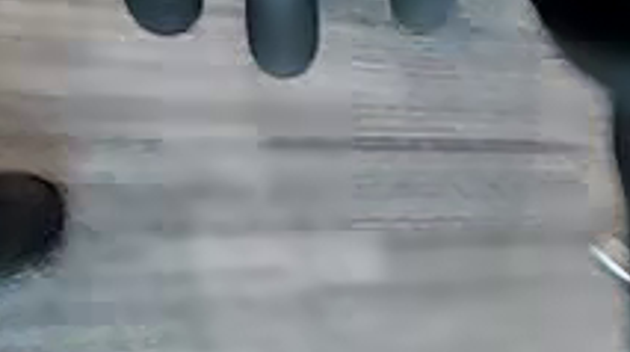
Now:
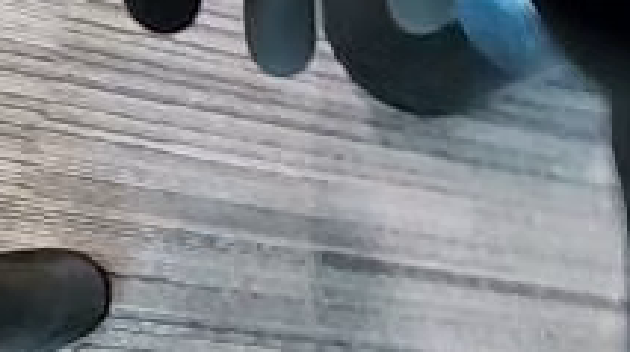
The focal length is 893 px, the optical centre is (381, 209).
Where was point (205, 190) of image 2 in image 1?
[141, 96]
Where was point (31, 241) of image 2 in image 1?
out of view
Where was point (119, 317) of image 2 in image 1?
[79, 233]
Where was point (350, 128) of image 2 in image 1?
hidden
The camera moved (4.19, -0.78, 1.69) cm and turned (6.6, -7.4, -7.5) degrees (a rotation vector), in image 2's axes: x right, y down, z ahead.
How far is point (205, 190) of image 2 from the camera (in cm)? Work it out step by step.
Match in image 1: (141, 96)
Lens distortion: small
Without the rotation = (141, 96) rotated by (-6.6, 7.4, 7.5) degrees = (272, 179)
Disparity in x = 272 - 205 = 67 px
Pixels from centre = 272 - 381 = -109 px
Depth = (focal length · move right - pixels from centre · move ahead) / disparity = (893 · 4.19 - (-109) · 1.69) / 67 = (3741.67 - (-184.21)) / 67 = 3925.88 / 67 = 58.6 cm
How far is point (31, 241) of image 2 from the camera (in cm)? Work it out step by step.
Match in image 1: out of view, so can't triangulate
Estimated depth ≈ 54.4 cm
